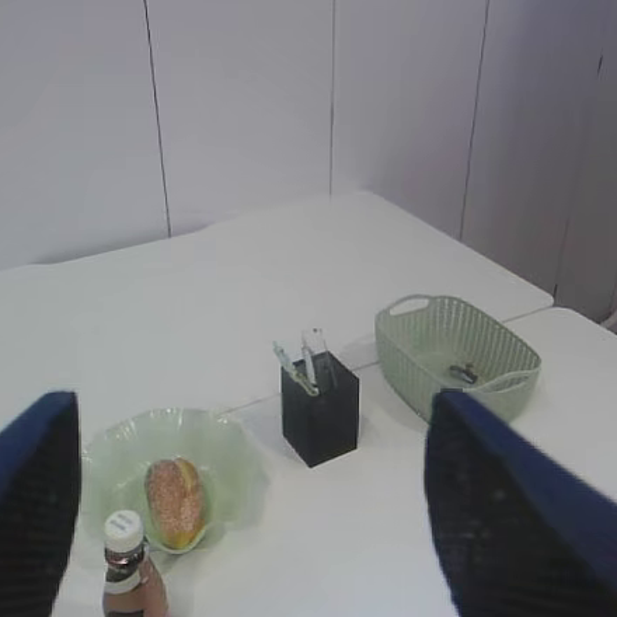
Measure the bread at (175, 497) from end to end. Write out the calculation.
True span ≈ 9.2 cm
Endpoints: (168, 460), (185, 545)
Span in the image = sqrt((185 - 168)^2 + (545 - 460)^2) = 87 px
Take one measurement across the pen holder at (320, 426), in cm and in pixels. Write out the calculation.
True span ≈ 13.4 cm
Endpoints: (319, 354), (319, 463)
Span in the image = 463 - 354 = 109 px
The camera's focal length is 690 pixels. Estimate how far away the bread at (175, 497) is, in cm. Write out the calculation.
Depth = focal length * true span / span in the image = 690 * 9.2 / 87 = 73.0 cm
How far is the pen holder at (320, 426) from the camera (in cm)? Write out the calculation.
Depth = focal length * true span / span in the image = 690 * 13.4 / 109 = 84.8 cm
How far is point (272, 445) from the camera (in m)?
0.894
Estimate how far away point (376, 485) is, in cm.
82.2
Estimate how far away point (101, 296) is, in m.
1.271
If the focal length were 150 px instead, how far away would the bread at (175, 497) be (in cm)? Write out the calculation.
Depth = focal length * true span / span in the image = 150 * 9.2 / 87 = 15.9 cm
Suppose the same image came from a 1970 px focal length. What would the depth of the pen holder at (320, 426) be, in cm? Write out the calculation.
Depth = focal length * true span / span in the image = 1970 * 13.4 / 109 = 242.2 cm
